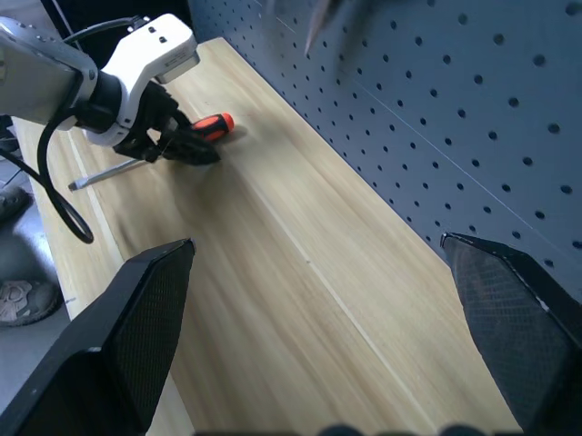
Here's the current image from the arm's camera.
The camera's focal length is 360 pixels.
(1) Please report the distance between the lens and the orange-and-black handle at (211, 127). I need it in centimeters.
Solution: 38.5
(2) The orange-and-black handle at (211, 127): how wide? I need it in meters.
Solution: 0.025
